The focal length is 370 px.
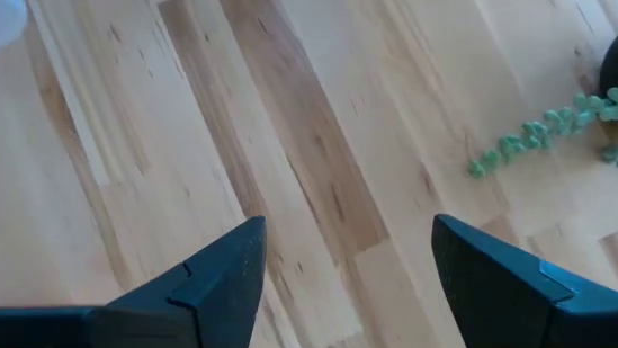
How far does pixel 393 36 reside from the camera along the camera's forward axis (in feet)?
0.897

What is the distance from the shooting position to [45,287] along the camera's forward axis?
25.9cm

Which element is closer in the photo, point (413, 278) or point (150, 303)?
point (150, 303)

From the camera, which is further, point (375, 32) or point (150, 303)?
point (375, 32)

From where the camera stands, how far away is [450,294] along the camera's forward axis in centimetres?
9.5

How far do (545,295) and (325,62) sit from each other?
237 millimetres

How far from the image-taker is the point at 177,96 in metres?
0.270

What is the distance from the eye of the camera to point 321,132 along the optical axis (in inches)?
10.53

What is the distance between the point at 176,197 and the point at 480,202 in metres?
0.220

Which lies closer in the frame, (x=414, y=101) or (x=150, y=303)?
(x=150, y=303)

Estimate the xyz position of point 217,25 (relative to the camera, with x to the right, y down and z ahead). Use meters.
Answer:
(-0.069, -0.113, 0.275)

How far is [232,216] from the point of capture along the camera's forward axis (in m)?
0.262

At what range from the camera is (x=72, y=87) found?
271 millimetres

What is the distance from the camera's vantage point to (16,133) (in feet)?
0.881

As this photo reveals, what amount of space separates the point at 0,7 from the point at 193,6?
0.469ft

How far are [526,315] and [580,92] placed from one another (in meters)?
0.278

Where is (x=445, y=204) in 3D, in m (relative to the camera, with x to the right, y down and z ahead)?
(0.099, 0.022, 0.262)

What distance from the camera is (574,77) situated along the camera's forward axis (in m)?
0.270

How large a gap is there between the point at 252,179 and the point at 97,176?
0.368ft

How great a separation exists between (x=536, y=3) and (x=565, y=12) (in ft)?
0.078

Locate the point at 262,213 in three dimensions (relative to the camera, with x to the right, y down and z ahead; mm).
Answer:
(-33, 28, 263)
